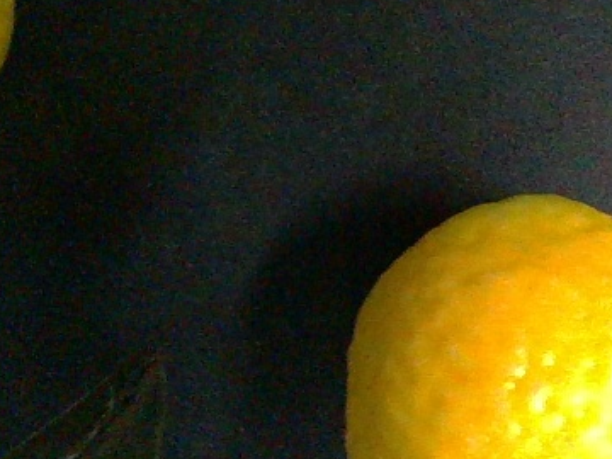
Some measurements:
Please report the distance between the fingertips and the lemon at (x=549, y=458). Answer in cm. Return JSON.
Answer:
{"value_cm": 2.9}
